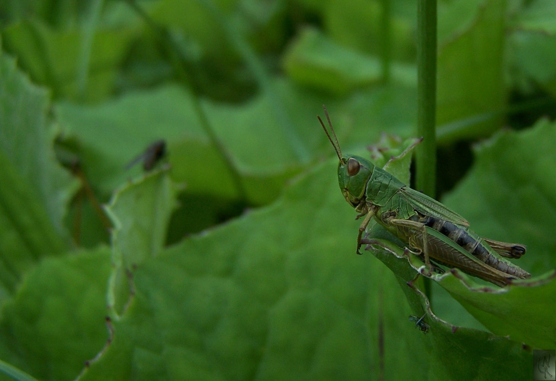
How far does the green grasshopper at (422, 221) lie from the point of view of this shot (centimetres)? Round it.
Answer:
about 7 cm
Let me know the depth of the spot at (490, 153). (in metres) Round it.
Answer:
about 0.08 m
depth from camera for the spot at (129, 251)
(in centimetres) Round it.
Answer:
about 8 cm
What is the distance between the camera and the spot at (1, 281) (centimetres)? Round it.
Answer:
about 8 cm
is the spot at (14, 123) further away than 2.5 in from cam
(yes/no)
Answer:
yes
